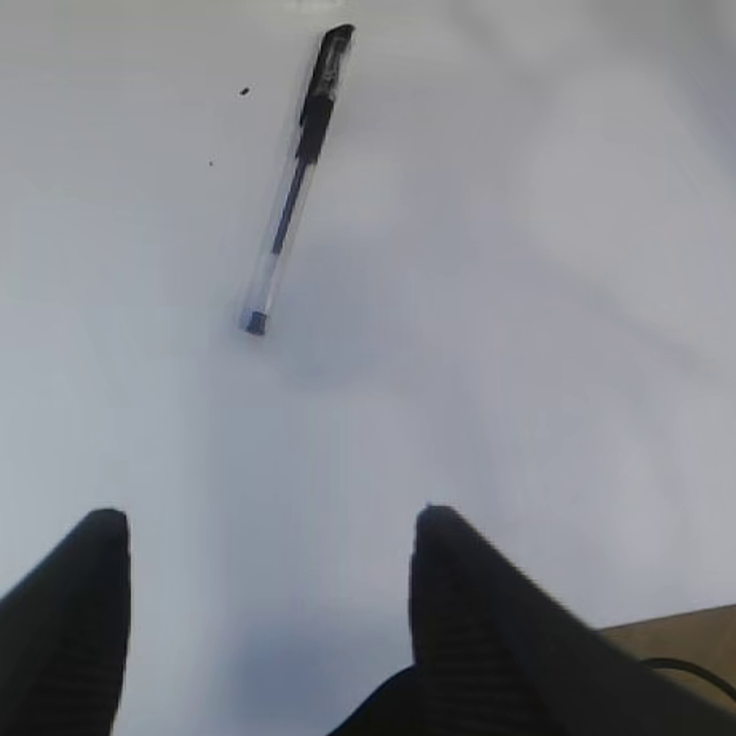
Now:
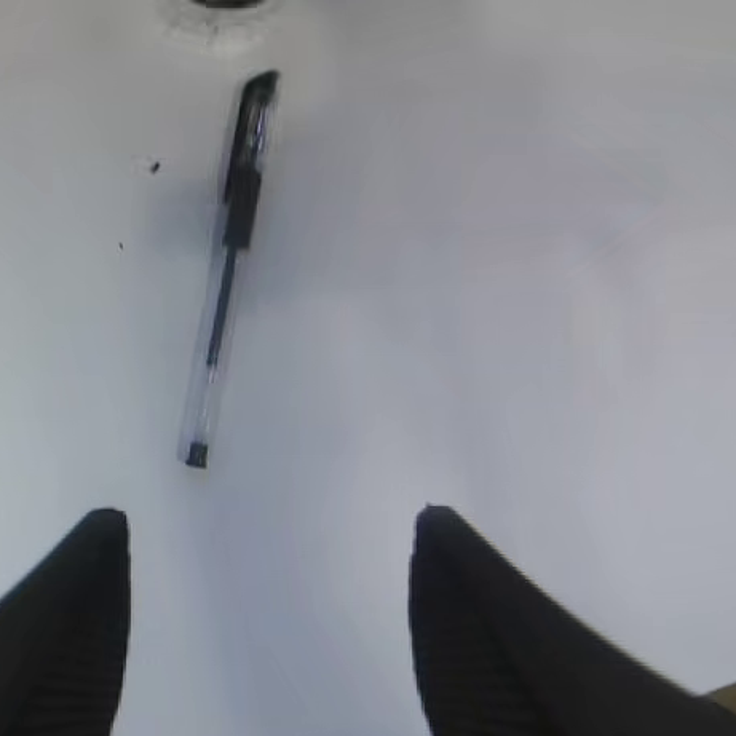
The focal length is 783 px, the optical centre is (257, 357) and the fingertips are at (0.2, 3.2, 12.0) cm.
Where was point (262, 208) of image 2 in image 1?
[331, 130]
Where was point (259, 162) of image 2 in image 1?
[332, 93]
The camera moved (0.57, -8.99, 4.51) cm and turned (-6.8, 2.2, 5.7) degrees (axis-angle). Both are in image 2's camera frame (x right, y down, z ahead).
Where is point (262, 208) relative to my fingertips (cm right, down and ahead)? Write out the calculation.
In image 1: (331, 130)
Lens distortion: small
Without the rotation = (331, 130) rotated by (6.8, -2.2, -5.7) degrees = (275, 21)
Disparity in y = 21 - 208 = -187 px
Pixels from centre = 21 - 357 = -336 px
Depth = (focal length * move down - pixels from centre * move ahead) / disparity = (783 * (-8.99) - (-336) * 4.51) / (-187) = (-7039.17 - (-1515.36)) / (-187) = -5523.81 / (-187) = 29.5 cm
Right of the camera = (x - centre x) * depth / focal length = (262 - 257) * 29.5 / 783 = 0.2 cm
Down from the camera = (y - centre y) * depth / focal length = (208 - 357) * 29.5 / 783 = -5.6 cm
From the fingertips = (right, down, depth) - fingertips = (0.2, -5.6, 29.5) - (0.2, 3.2, 12.0) = (0.0, -8.8, 17.5) cm
If I closed now, would that point be between the fingertips? no
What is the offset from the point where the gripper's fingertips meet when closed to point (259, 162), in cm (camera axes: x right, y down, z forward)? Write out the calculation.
In image 1: (332, 93)
Lens distortion: small
Without the rotation = (332, 93) rotated by (6.8, -2.2, -5.7) degrees = (272, -19)
Disparity in y = -19 - 162 = -181 px
Pixels from centre = -19 - 357 = -376 px
Depth = (focal length * move down - pixels from centre * move ahead) / disparity = (783 * (-8.99) - (-376) * 4.51) / (-181) = (-7039.17 - (-1695.76)) / (-181) = -5343.41 / (-181) = 29.5 cm
Right of the camera = (x - centre x) * depth / focal length = (259 - 257) * 29.5 / 783 = 0.1 cm
Down from the camera = (y - centre y) * depth / focal length = (162 - 357) * 29.5 / 783 = -7.3 cm
From the fingertips = (right, down, depth) - fingertips = (0.1, -7.3, 29.5) - (0.2, 3.2, 12.0) = (-0.1, -10.5, 17.5) cm
If I closed now, would that point be between the fingertips? no
